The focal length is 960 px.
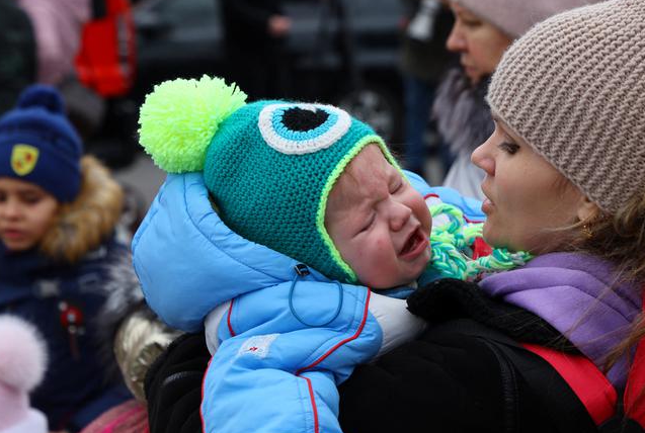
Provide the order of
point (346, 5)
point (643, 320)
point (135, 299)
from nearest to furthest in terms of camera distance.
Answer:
1. point (643, 320)
2. point (135, 299)
3. point (346, 5)

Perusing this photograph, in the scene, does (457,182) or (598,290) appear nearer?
(598,290)

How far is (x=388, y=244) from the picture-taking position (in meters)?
1.81

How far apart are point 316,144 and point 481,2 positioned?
1.19 metres

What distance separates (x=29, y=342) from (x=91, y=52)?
10.9ft

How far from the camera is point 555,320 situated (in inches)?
60.3

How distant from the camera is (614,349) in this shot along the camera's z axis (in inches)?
59.8

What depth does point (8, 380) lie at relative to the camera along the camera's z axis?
2565mm

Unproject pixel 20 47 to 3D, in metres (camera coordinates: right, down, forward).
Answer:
(-1.42, -0.80, 4.52)

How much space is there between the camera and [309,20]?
354 inches

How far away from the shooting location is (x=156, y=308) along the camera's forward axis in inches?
72.8

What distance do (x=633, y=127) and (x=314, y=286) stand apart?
1.99ft

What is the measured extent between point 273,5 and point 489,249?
20.6ft

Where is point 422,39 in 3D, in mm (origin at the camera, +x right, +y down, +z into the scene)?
(671, -1182, 6452)

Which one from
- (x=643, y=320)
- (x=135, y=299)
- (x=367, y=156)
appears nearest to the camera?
(x=643, y=320)

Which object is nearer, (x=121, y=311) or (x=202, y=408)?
(x=202, y=408)

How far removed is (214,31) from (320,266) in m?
7.60

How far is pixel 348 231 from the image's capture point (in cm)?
182

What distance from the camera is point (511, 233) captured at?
5.80 feet

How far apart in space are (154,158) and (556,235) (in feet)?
2.54

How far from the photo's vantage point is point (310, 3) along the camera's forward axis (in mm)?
9254

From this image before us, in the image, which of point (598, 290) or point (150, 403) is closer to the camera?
point (598, 290)

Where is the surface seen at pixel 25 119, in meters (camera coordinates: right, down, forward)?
(-1.18, -0.38, 3.81)
